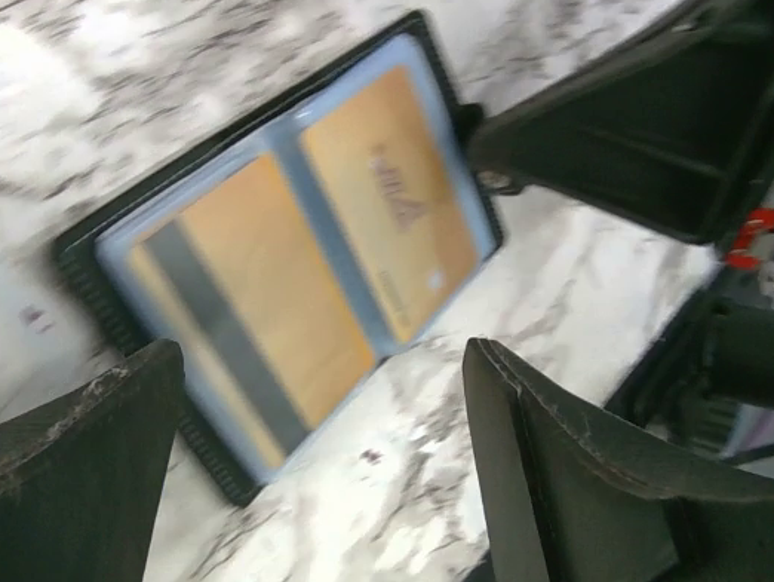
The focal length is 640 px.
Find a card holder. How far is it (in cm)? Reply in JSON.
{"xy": [283, 256], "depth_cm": 20.2}
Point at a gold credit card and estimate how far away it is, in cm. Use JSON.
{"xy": [371, 149], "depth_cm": 21.8}
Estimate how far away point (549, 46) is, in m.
0.29
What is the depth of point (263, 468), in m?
0.21
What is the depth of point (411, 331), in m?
0.24
